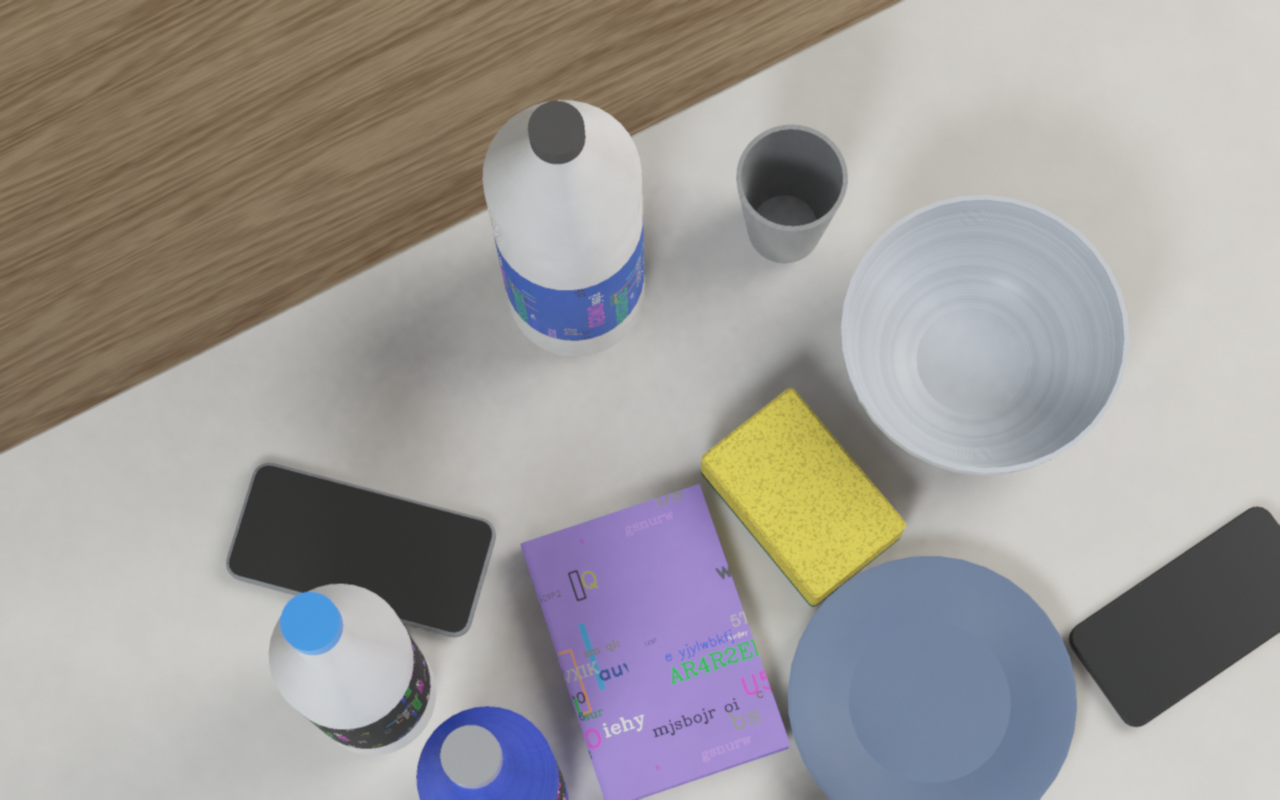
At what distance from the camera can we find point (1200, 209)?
65.28 inches

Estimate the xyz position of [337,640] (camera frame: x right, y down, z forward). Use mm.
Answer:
(-154, 122, 1308)

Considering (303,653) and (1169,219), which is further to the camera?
(1169,219)

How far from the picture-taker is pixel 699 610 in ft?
5.190

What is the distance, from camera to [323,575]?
160.0 cm

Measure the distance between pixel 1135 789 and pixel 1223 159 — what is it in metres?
0.411

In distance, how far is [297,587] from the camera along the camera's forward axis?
159.8 centimetres

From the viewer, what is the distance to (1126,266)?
1650 mm

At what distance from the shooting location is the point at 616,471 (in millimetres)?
1622

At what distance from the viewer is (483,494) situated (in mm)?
1619

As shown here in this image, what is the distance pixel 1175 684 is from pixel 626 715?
13.28 inches

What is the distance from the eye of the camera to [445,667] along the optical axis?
5.230ft

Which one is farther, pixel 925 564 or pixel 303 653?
pixel 925 564

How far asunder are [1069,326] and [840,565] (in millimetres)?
215

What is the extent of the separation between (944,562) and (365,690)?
15.56 inches

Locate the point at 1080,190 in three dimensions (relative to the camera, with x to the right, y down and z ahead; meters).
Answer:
(0.284, -0.135, 1.662)

